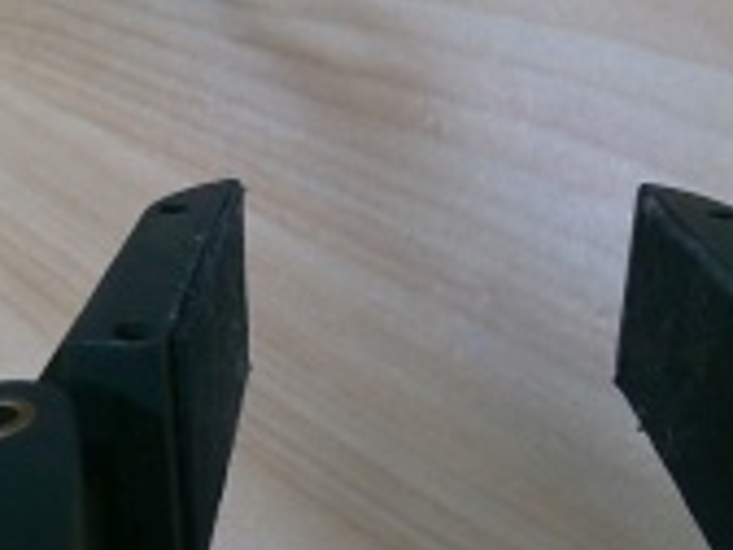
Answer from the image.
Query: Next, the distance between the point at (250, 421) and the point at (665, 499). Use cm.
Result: It comes to 6.9 cm.
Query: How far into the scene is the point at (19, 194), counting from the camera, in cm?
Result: The camera is 18.1 cm from the point at (19, 194).
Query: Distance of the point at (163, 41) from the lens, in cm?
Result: 18.7 cm or so.
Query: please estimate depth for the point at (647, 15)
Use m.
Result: The point at (647, 15) sits about 0.179 m away.
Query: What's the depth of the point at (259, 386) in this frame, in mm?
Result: I'd say 166 mm.
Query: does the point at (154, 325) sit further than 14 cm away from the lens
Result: Nope
